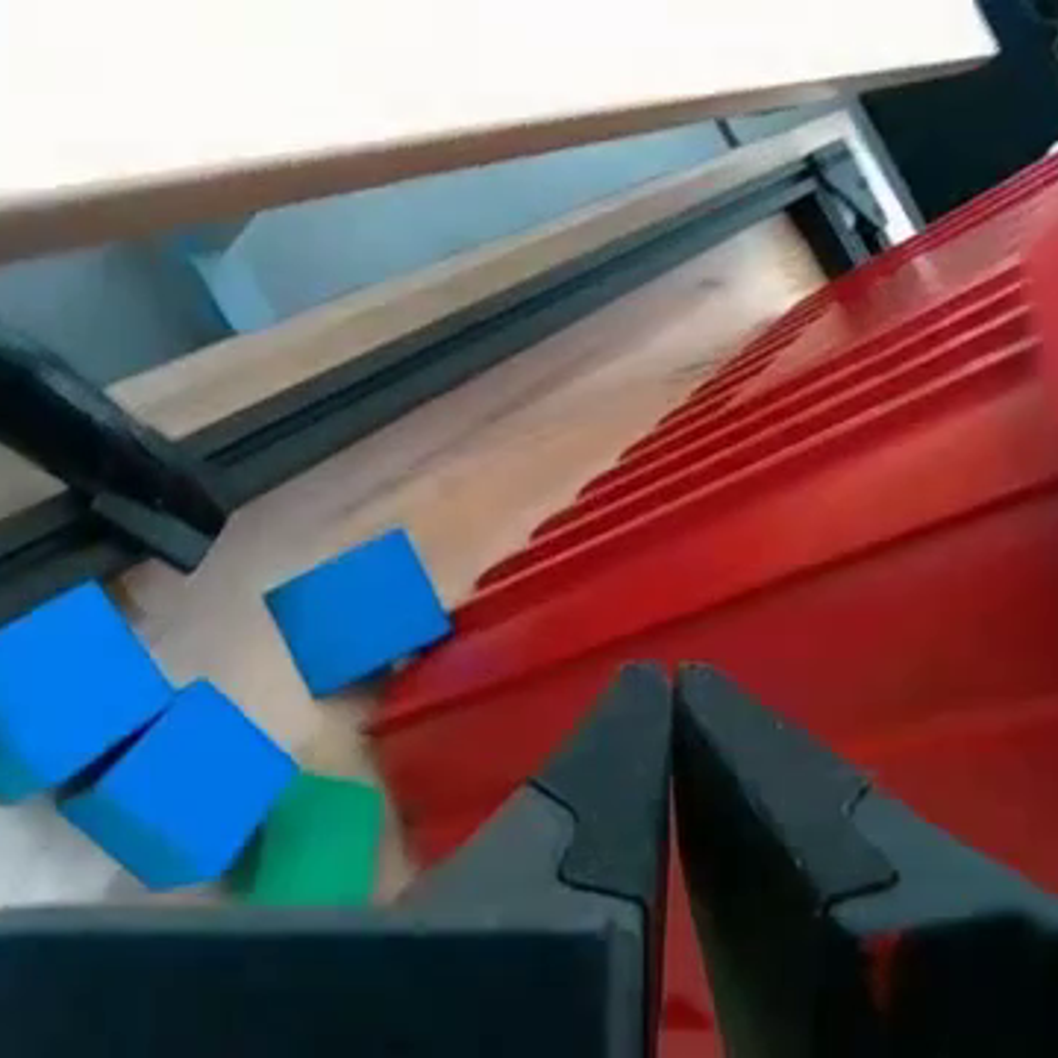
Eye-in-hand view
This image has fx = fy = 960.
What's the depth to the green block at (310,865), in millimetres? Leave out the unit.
218
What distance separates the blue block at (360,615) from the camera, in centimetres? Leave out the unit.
24.7
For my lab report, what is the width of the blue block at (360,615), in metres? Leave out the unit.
0.040
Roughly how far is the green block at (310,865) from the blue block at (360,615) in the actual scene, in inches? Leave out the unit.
2.5
